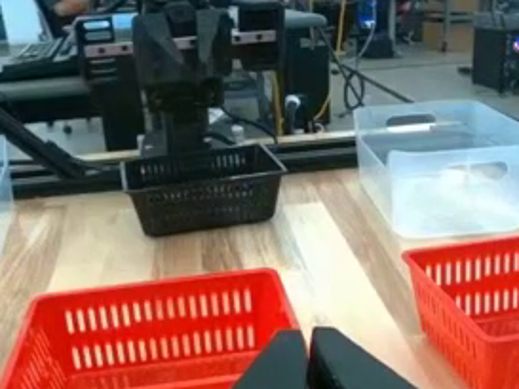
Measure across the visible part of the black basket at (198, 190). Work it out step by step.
Physical size ~ 14.1 cm
Opposite edges: (133, 199), (280, 178)
Size in the image = sqrt((280 - 133)**2 + (199 - 178)**2) = 148 px
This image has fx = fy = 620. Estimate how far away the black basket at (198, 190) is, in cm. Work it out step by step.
Distance = focal length * physical size / size in the image = 620 * 14.1 / 148 = 59.1 cm
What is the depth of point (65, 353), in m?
0.385
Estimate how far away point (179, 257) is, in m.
0.554
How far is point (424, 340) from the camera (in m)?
0.410
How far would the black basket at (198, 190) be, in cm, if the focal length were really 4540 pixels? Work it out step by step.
Distance = focal length * physical size / size in the image = 4540 * 14.1 / 148 = 432.5 cm
